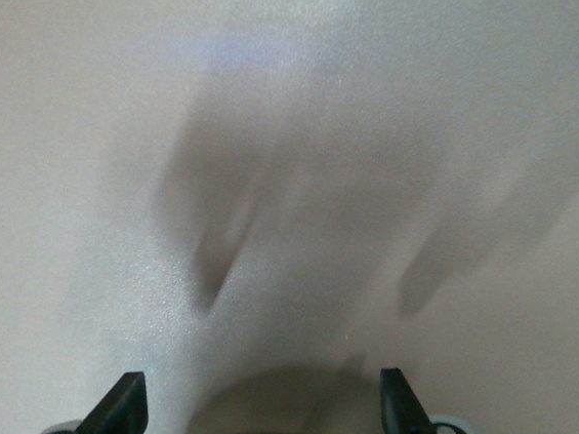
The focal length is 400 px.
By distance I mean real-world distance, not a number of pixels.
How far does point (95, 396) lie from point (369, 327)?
0.430 ft

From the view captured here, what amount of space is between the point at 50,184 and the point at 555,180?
19.4 cm

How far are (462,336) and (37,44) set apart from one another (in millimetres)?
200

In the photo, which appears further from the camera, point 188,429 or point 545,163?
point 188,429

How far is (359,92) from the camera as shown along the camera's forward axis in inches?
5.57

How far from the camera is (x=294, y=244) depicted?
160 mm

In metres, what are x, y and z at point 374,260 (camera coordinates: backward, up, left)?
(-0.161, -0.018, -0.035)

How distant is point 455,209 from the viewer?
0.154 m

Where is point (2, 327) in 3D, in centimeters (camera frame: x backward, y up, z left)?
(-17.4, -4.9, 12.8)

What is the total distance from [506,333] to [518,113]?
0.306 ft

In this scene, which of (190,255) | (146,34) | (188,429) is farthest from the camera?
(188,429)

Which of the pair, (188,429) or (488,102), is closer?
(488,102)

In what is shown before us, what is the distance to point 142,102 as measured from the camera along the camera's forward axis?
0.144 meters

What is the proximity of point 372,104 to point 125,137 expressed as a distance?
9.1cm

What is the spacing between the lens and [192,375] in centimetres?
17.9

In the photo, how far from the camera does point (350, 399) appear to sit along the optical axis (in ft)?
0.595

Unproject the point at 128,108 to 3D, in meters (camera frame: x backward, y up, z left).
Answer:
(-0.145, 0.039, 0.058)

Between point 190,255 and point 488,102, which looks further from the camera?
point 190,255

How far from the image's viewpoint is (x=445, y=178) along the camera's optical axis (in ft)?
0.492

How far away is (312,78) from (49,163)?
0.104m

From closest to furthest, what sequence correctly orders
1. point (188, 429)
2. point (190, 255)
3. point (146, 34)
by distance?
point (146, 34) < point (190, 255) < point (188, 429)

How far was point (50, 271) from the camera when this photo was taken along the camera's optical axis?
16.6cm

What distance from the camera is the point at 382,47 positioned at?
0.449 feet
